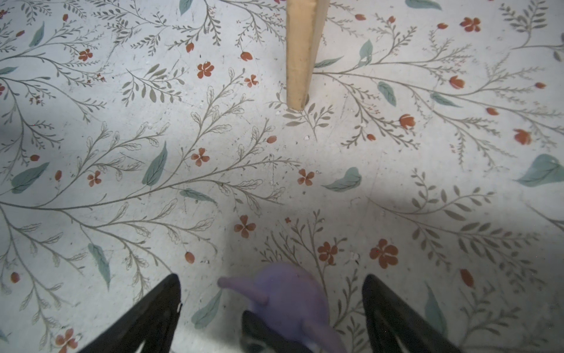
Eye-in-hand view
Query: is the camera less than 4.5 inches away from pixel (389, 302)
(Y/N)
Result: Y.
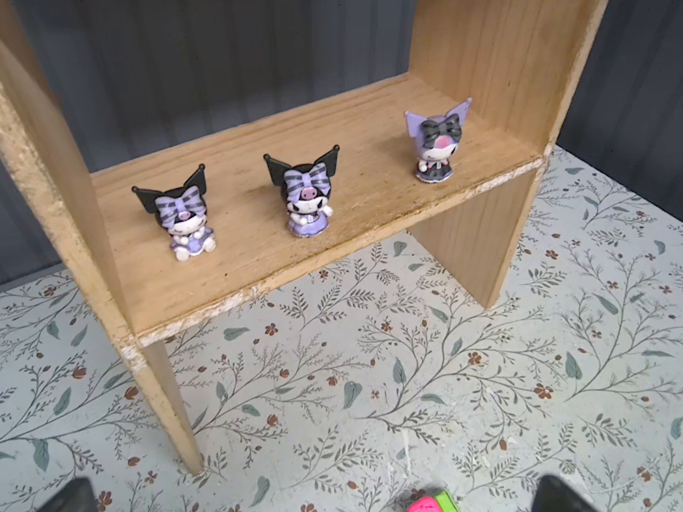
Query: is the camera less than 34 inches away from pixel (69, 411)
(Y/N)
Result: Y.
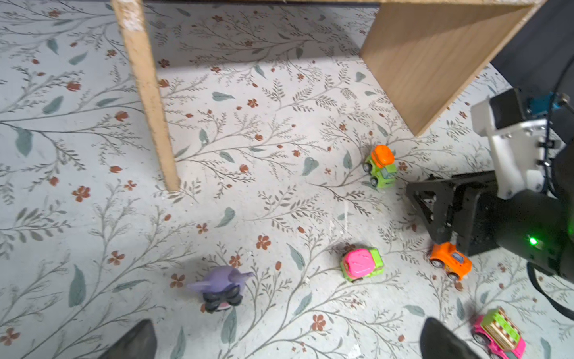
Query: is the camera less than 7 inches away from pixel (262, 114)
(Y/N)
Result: N.
